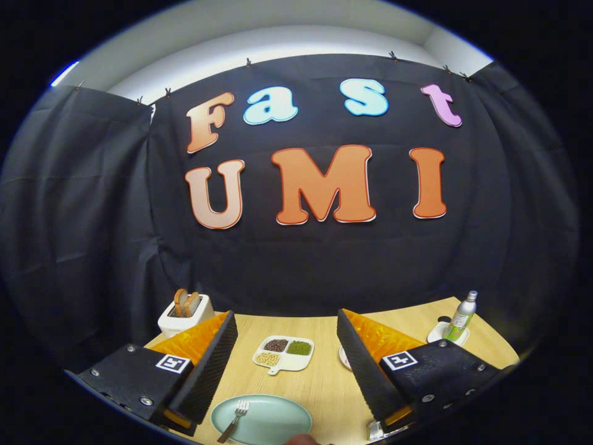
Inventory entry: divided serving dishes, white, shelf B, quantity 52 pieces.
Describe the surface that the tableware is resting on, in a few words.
A light wooden tabletop
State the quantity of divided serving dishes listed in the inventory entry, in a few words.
52 pieces
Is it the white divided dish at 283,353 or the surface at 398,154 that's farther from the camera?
The surface at 398,154
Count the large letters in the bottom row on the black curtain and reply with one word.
Three
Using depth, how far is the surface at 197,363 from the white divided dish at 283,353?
55.5 centimetres
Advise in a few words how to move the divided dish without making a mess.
Keep it level to avoid spilling
